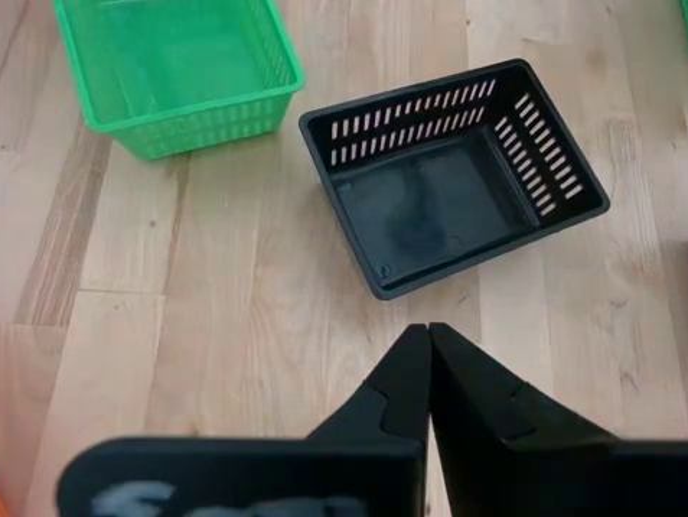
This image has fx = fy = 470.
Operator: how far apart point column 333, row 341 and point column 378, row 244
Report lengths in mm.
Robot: 65 mm.
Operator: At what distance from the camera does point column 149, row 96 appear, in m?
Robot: 0.304 m.
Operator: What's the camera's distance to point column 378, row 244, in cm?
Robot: 28.8 cm.
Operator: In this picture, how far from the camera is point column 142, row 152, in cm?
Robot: 27.0 cm.
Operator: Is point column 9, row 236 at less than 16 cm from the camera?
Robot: No.
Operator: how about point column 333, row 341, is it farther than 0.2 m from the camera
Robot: Yes.
